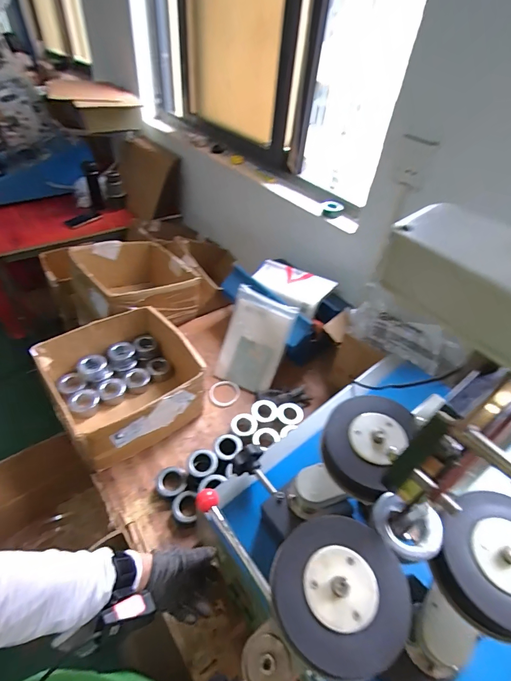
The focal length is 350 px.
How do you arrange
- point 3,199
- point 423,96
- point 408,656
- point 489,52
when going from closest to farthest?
point 408,656 < point 489,52 < point 423,96 < point 3,199

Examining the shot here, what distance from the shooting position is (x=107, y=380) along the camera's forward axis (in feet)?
3.157

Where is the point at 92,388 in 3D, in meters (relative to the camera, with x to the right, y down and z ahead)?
(-0.442, 0.129, 0.951)

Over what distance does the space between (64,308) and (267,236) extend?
2.843 ft

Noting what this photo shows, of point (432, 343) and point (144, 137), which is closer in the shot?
point (432, 343)

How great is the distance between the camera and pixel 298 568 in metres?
0.366

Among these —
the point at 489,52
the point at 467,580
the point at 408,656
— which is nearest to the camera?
the point at 467,580

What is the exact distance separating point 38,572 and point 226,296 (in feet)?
3.166

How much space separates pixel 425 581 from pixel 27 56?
288.1cm

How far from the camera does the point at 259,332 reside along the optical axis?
3.293ft

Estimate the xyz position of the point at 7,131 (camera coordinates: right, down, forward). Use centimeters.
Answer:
(-102.0, -85.9, 143.9)

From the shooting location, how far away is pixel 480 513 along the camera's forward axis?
396mm

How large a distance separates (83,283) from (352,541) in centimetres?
98.8

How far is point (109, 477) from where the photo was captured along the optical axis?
818 millimetres

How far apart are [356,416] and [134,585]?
0.376 metres

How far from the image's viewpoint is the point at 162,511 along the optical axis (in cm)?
77.7

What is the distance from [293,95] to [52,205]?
1.100m

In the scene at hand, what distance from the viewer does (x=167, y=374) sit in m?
1.020

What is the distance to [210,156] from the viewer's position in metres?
1.400

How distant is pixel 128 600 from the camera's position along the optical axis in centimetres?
44.5

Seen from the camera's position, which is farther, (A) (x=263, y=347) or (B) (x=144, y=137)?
(B) (x=144, y=137)

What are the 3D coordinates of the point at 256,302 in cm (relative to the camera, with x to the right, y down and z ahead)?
(0.4, -11.2, 102.0)

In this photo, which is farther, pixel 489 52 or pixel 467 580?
pixel 489 52
